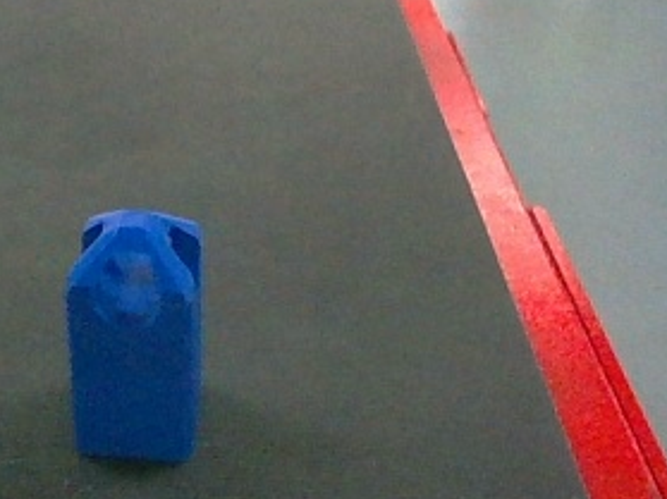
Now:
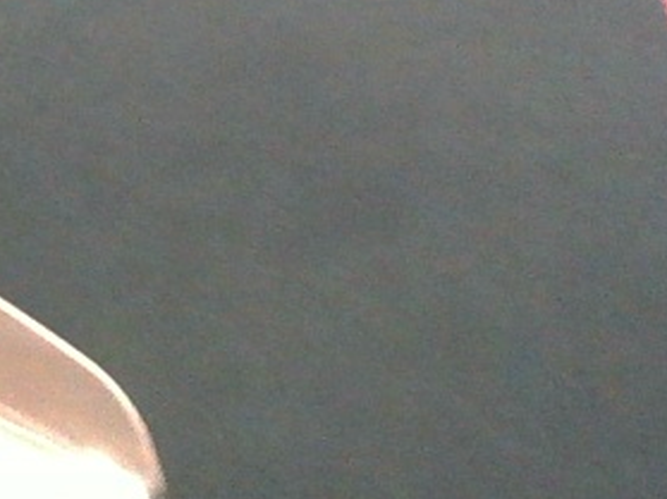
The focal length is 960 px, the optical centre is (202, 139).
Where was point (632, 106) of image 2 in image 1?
[359, 62]
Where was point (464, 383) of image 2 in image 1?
[198, 221]
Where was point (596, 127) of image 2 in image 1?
[328, 76]
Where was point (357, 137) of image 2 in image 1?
[130, 93]
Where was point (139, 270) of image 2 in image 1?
out of view
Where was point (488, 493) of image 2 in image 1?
[207, 277]
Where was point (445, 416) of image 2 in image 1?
hidden
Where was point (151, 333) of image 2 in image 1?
out of view
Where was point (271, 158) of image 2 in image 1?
[56, 110]
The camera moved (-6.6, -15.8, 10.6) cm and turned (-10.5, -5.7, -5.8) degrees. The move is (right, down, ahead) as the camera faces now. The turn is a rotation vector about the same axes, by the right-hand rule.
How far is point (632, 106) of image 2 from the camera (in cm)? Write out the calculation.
Same point in image 1: (359, 62)
Lens distortion: small
Corrected for the turn = (359, 62) rotated by (10.5, 5.7, 5.8) degrees = (482, -101)
Parallax in y = -101 − 106 = -207 px
Pixels from centre = -101 − 139 = -240 px
Depth = (focal length × move down − pixels from centre × move ahead) ÷ parallax = (960 × (-15.8) − (-240) × 10.6) ÷ (-207) = (-15168 − (-2544)) ÷ (-207) = -12624 ÷ (-207) = 61.0 cm
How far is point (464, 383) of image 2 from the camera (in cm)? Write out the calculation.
Same point in image 1: (198, 221)
Lens distortion: small
Corrected for the turn = (198, 221) rotated by (10.5, 5.7, 5.8) degrees = (295, 49)
Parallax in y = 49 − 383 = -334 px
Pixels from centre = 49 − 139 = -90 px
Depth = (focal length × move down − pixels from centre × move ahead) ÷ parallax = (960 × (-15.8) − (-90) × 10.6) ÷ (-334) = (-15168 − (-954)) ÷ (-334) = -14214 ÷ (-334) = 42.6 cm
